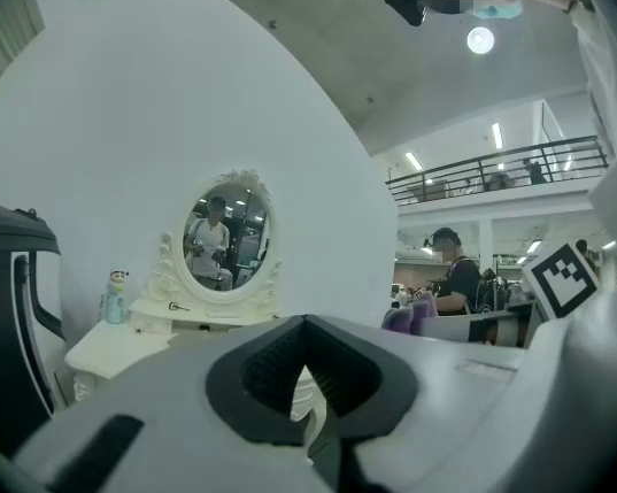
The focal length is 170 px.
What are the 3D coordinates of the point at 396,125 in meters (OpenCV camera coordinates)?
(2.380, -3.128, 3.720)

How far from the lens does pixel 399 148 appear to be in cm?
421.2

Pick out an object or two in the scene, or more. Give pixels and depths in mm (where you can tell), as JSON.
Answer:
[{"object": "mirror", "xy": [223, 243]}, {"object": "cloth", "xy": [416, 316], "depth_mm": 167}]

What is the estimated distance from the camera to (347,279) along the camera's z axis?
1379 millimetres

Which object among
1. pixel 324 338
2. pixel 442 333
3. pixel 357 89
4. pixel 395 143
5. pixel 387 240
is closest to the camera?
pixel 324 338

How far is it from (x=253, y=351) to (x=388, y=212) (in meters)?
2.049

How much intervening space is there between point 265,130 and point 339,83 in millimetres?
4039

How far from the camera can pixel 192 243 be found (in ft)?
2.496

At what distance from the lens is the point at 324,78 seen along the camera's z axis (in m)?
3.085

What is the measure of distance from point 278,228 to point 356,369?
95.9 centimetres

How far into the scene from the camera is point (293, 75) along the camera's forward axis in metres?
1.051

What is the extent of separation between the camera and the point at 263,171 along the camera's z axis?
929 mm

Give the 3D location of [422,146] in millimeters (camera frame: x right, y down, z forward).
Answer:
(3192, -2703, 3917)

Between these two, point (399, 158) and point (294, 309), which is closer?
point (294, 309)

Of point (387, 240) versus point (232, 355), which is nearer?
point (232, 355)

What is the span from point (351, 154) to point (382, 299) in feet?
4.849

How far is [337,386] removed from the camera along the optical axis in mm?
80

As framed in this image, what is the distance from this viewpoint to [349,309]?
1.409 meters
